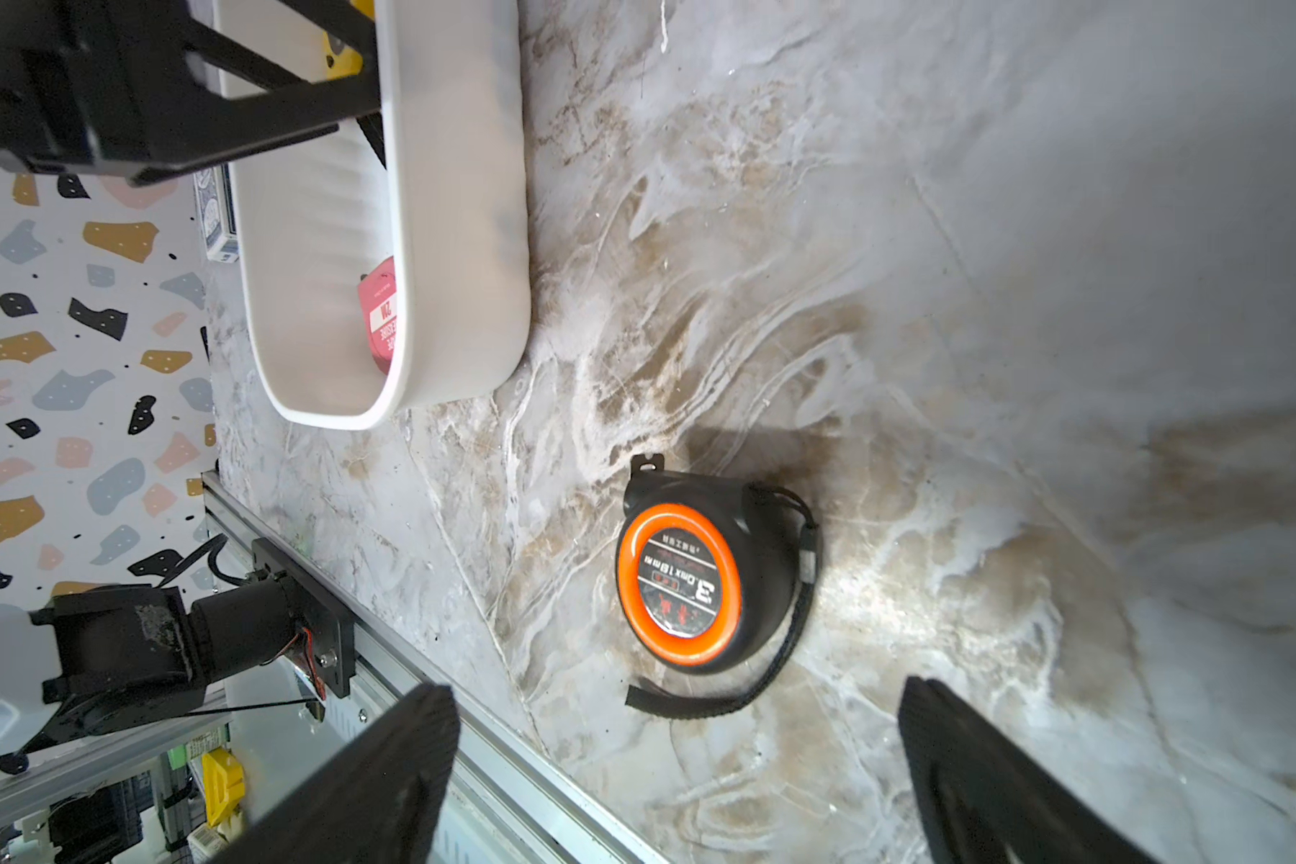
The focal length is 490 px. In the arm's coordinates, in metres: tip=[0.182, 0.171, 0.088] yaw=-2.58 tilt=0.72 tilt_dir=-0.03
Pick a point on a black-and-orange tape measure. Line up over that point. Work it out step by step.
Black-and-orange tape measure: pixel (695, 584)
Spot straight below the gripper: (813, 588)
Gap right in the picture ≈ -0.024 m
Gap up in the picture ≈ 0.005 m
Picture right, in the arm's axes = (cos(yaw), sin(yaw)) = (cos(-2.58), sin(-2.58)) = (-0.846, -0.533)
Picture up, in the arm's axes = (-sin(yaw), cos(yaw)) = (0.533, -0.846)
Move = gap right * picture right + gap up * picture up = -0.024 * (-0.846, -0.533) + 0.005 * (0.533, -0.846) = (0.023, 0.009) m
New position = tip + move = (0.182, 0.171) + (0.023, 0.009) = (0.205, 0.180) m
Distance to move = sqrt(0.023^2 + 0.009^2) = 0.025 m
Lined up already (within 0.02 m)? 0.025 >= 0.02, so no
